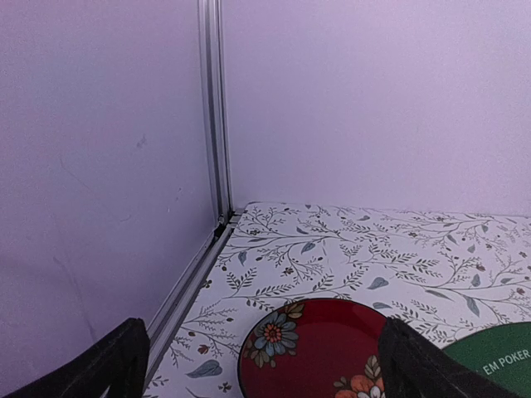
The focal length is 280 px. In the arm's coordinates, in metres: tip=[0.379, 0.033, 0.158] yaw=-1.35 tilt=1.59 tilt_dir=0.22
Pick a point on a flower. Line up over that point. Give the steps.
Flower: pixel (275, 333)
Going straight down, the gripper lands: below the picture
Gap right in the picture ≈ 0.007 m
Gap up in the picture ≈ 0.111 m
Picture right, in the arm's axes = (cos(yaw), sin(yaw)) = (cos(-1.35), sin(-1.35)) = (0.219, -0.976)
Picture up, in the arm's axes = (-sin(yaw), cos(yaw)) = (0.976, 0.219)
Move = gap right × picture right + gap up × picture up = 0.007 × (0.219, -0.976) + 0.111 × (0.976, 0.219) = (0.110, 0.017) m
Target = tip + move = (0.379, 0.033) + (0.110, 0.017) = (0.489, 0.050) m
Distance to move = √(0.110² + 0.017²) = 0.111 m
Lined up before moving (within 0.02 m)? 0.111 ≥ 0.02, so no
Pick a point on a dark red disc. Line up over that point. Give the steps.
Dark red disc: pixel (312, 348)
Going straight down, the gripper lands: below the picture
Gap right in the picture ≈ 0.042 m
Gap up in the picture ≈ 0.094 m
Picture right, in the arm's axes = (cos(yaw), sin(yaw)) = (cos(-1.35), sin(-1.35)) = (0.219, -0.976)
Picture up, in the arm's axes = (-sin(yaw), cos(yaw)) = (0.976, 0.219)
Move = gap right × picture right + gap up × picture up = 0.042 × (0.219, -0.976) + 0.094 × (0.976, 0.219) = (0.101, -0.020) m
Target = tip + move = (0.379, 0.033) + (0.101, -0.020) = (0.480, 0.013) m
Distance to move = √(0.101² + (-0.020)²) = 0.103 m
Lined up before moving (within 0.02 m)? 0.103 ≥ 0.02, so no
